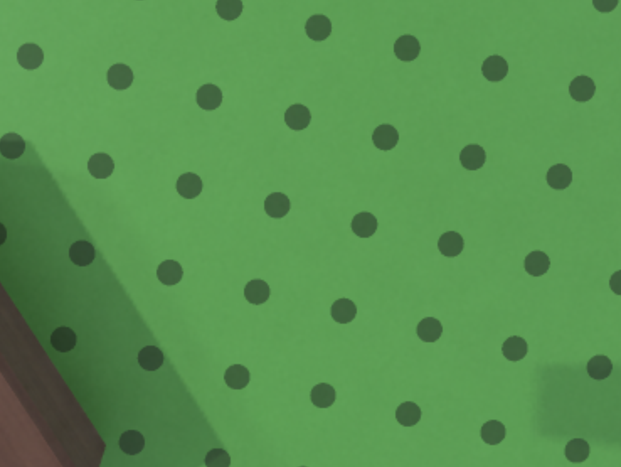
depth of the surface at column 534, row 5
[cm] 14.2
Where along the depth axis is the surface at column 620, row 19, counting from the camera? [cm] 14.4
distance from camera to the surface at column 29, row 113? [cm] 13.4
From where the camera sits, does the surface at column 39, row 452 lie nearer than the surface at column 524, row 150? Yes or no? Yes.
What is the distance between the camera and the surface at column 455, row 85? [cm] 14.3
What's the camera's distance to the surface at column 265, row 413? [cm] 14.8
